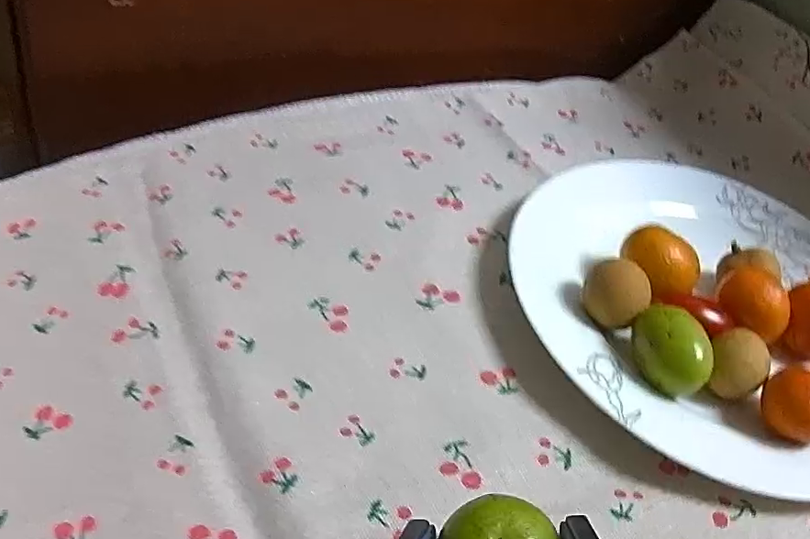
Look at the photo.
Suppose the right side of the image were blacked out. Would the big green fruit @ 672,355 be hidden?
yes
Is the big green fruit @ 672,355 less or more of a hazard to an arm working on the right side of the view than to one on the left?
more
